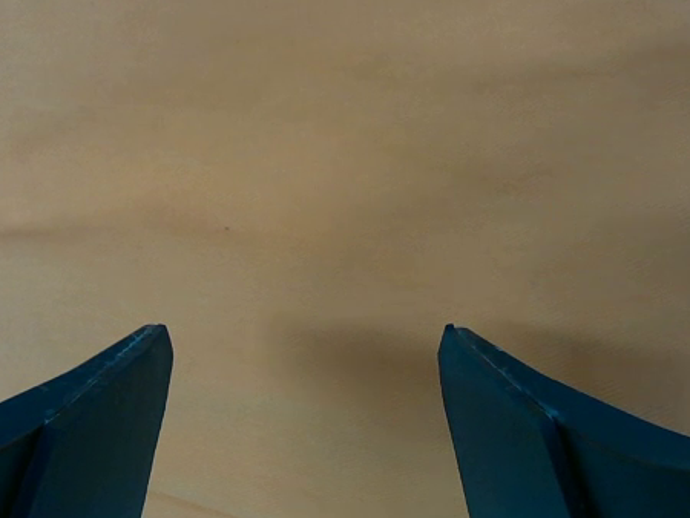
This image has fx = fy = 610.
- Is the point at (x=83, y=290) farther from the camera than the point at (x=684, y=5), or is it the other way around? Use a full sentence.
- Looking at the point at (x=83, y=290) and the point at (x=684, y=5), the one further back is the point at (x=83, y=290).
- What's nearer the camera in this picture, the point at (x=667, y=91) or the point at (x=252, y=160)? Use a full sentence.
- Of the point at (x=667, y=91) and the point at (x=252, y=160), the shallower in depth is the point at (x=667, y=91).
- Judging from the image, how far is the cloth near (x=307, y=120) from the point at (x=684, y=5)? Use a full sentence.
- Going straight from the cloth near (x=307, y=120) to the point at (x=684, y=5) covers 11.8 centimetres.
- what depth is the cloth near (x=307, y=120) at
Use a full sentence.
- The picture puts the cloth near (x=307, y=120) at a depth of 20.8 centimetres.
